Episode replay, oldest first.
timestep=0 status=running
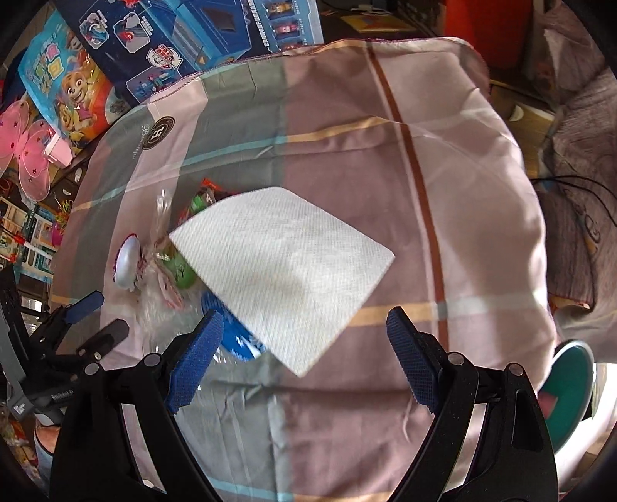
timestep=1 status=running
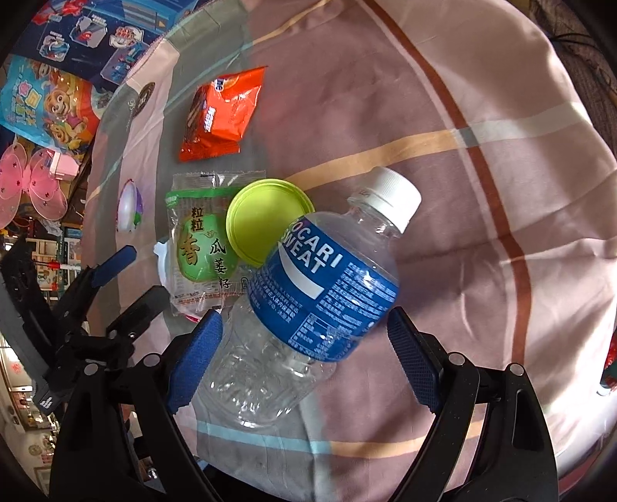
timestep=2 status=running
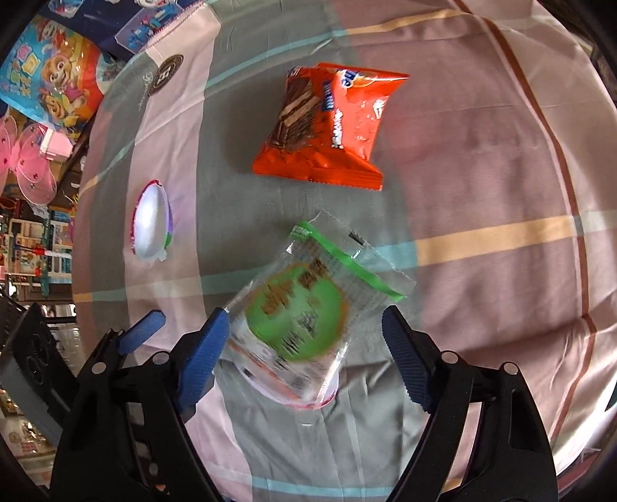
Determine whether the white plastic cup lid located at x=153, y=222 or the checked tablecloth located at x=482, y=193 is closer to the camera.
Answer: The checked tablecloth
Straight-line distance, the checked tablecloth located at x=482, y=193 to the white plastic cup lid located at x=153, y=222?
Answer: Around 25.5 centimetres
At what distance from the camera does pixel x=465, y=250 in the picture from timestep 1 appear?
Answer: Around 10.8 centimetres
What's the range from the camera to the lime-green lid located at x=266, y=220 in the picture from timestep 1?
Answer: Around 14.7 centimetres
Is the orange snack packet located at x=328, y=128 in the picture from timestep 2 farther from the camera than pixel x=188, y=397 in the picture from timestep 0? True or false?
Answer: True
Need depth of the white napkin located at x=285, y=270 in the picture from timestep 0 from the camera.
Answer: Around 15.8 centimetres
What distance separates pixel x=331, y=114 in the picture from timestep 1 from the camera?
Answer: Around 15.4 centimetres
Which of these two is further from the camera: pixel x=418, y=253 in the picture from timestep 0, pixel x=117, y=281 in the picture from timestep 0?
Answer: Pixel x=117, y=281 in the picture from timestep 0
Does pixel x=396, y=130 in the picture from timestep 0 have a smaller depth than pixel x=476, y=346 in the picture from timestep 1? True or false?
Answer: False
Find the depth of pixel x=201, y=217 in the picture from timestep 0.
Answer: Around 17.0 centimetres
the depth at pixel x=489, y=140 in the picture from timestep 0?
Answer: Around 16.8 centimetres
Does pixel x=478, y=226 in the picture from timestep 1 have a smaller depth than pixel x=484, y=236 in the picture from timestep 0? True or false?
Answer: True
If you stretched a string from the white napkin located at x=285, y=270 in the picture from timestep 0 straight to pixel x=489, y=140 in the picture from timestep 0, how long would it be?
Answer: Around 23.9 centimetres
